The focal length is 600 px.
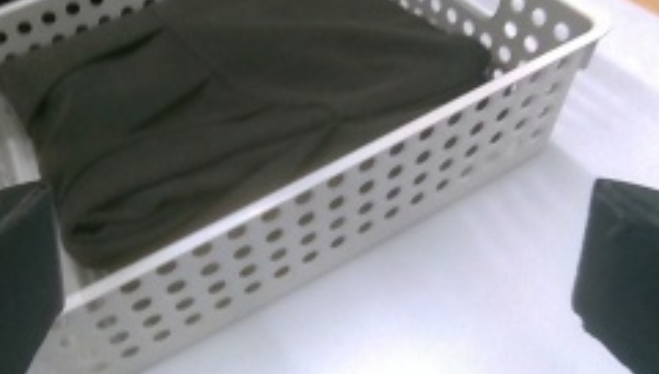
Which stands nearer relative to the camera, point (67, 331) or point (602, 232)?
point (602, 232)

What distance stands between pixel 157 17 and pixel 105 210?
12.8 centimetres

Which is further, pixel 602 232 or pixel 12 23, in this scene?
pixel 12 23

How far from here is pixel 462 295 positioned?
0.29 m

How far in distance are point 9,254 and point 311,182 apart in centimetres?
15.9

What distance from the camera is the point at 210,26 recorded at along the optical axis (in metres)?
0.32

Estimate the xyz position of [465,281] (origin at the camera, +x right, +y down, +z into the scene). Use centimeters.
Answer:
(6.3, 4.4, 29.3)

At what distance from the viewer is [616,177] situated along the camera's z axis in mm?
328

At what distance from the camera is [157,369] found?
0.27 m

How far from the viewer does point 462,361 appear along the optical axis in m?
0.27

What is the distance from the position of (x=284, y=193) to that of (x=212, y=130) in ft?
0.23

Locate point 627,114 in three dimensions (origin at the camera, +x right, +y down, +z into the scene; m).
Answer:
(0.165, -0.041, 0.356)

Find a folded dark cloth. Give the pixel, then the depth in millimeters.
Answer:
(221, 100), 299 millimeters

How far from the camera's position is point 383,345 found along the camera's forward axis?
27.3cm

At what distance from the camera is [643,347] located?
0.286 ft

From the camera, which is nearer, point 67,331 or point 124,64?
point 67,331

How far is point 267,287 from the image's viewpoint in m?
0.27

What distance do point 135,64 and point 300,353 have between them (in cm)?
17.4
